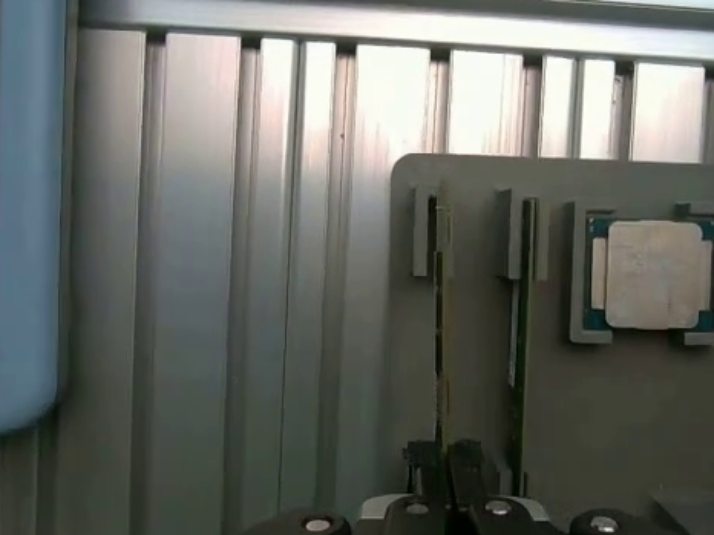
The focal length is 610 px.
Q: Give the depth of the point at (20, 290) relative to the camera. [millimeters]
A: 228 millimeters
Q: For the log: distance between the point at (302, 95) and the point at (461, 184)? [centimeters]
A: 7.7 centimeters
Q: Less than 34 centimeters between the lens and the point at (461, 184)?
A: yes
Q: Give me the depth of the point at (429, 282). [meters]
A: 0.250 meters
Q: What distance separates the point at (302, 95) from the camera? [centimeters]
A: 25.6 centimeters
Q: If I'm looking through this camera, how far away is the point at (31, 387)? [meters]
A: 0.228 meters
